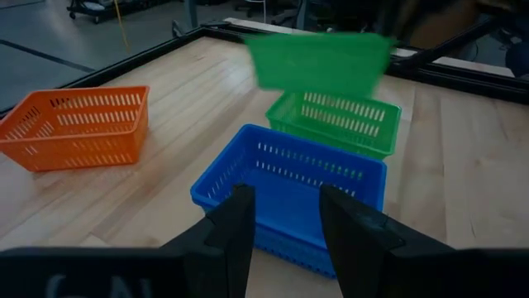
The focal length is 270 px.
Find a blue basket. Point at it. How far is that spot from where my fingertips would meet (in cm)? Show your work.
Where the fingertips would meet: pixel (291, 199), depth ≈ 11.0 cm
Blue basket: pixel (288, 179), depth ≈ 32.3 cm
Ahead = object depth - fingertip depth = 32.3 - 11.0 = 21.3 cm
Right of the fingertips ≈ 1.6 cm
Down from the fingertips ≈ 1.3 cm
Straight-line distance = √(ahead² + right² + down²) = √(21.3² + 1.6² + 1.3²) = 21.4 cm
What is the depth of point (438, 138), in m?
0.426
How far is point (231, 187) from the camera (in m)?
0.293
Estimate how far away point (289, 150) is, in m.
0.301
